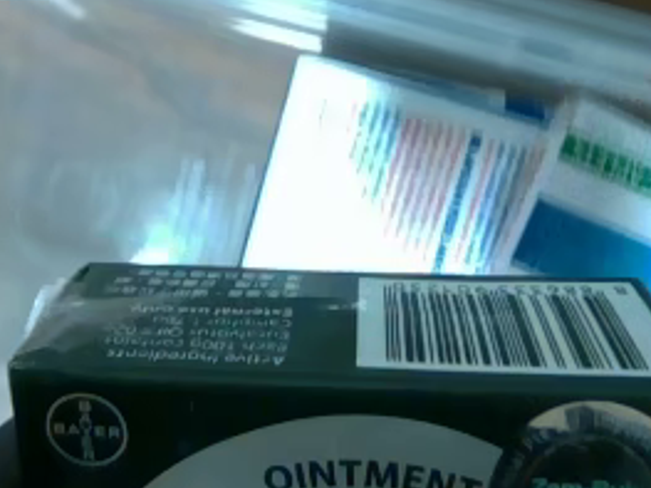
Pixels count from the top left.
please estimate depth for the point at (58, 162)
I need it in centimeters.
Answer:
Somewhere near 22 cm.
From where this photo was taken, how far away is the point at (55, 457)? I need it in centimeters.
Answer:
Its depth is about 8 cm.
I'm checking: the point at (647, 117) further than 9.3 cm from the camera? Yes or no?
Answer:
Yes.
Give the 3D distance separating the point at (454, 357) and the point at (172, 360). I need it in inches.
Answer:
Roughly 1 in in a straight line.
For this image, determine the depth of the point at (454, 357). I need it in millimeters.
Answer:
74 mm.
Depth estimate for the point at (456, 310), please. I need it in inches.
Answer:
Close to 3 in.
